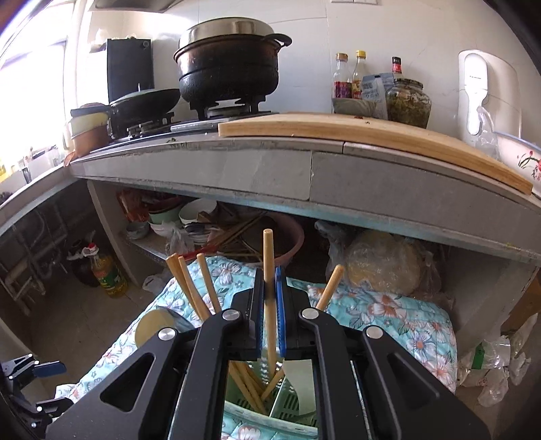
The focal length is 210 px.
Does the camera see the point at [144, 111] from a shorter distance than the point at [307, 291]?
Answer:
no
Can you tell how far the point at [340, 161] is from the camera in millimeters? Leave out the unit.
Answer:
194
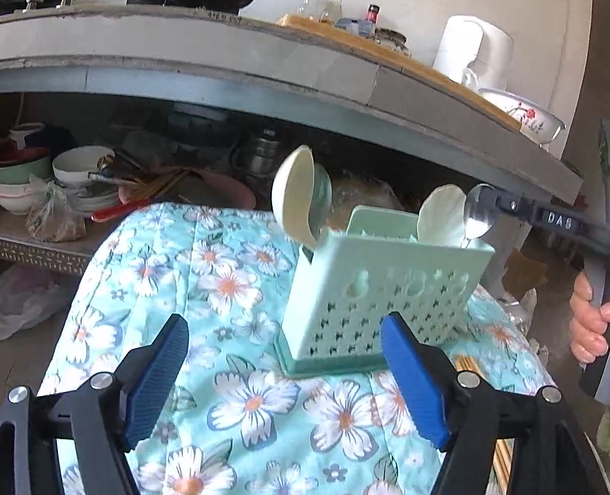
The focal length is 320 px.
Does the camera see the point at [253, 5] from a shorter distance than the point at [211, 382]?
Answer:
no
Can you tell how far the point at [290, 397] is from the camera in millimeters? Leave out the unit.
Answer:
236
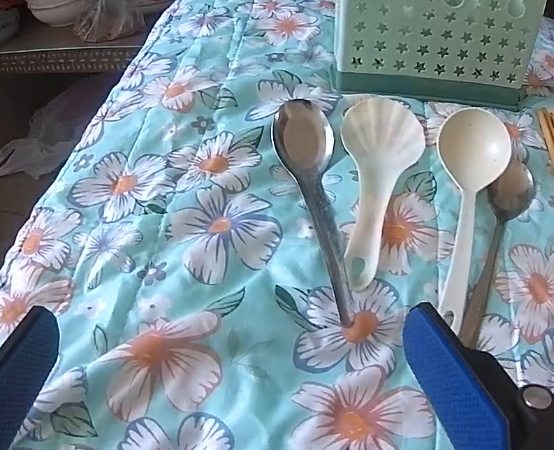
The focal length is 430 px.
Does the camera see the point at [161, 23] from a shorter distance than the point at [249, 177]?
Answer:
no
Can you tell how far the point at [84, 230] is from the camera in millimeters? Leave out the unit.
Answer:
261
